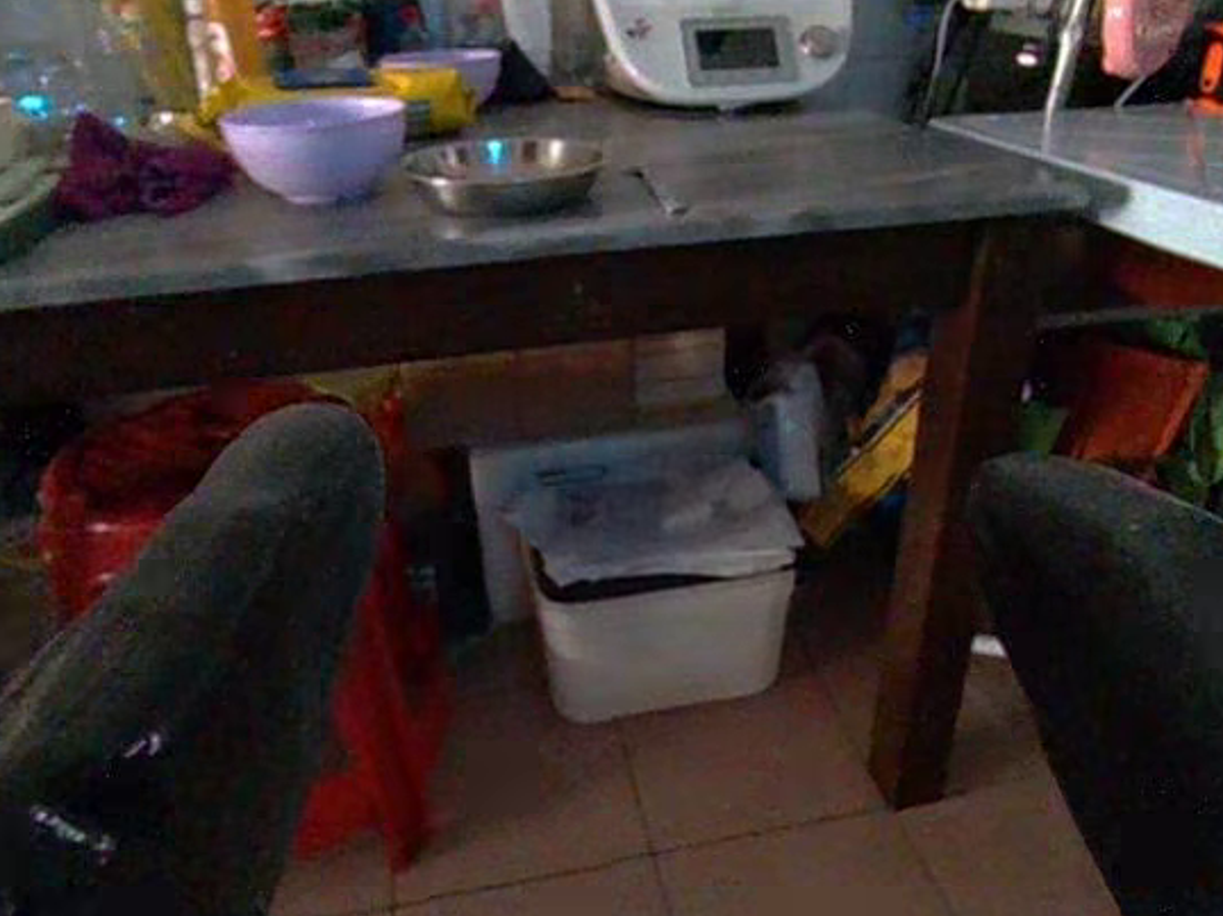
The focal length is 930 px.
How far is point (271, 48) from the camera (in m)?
0.987
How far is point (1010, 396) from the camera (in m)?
0.763
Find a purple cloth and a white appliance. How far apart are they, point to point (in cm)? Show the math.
Purple cloth: at (119, 176), depth ≈ 68.8 cm
White appliance: at (689, 44), depth ≈ 95.1 cm
Offset in the image plane ≈ 49.0 cm
Depth offset = 95.1 − 68.8 = 26.3 cm
Distance = √(offset in the image plane² + depth offset²) = √(49.0² + 26.3²) = 55.6 cm
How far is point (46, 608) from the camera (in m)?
0.991
